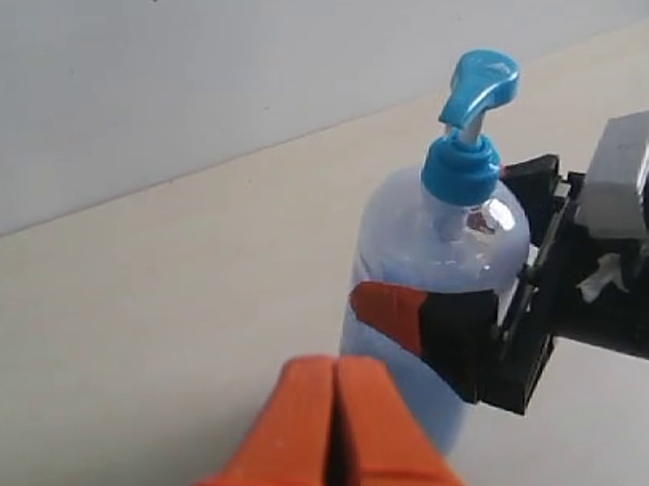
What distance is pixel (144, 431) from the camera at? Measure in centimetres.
49.3 cm
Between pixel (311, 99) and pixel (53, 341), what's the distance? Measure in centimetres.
29.1 cm
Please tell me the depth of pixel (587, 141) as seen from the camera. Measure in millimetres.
747 mm
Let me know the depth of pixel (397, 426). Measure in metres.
0.096 m
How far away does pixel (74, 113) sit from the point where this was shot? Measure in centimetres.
54.3 cm
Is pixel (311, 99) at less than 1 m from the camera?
Yes
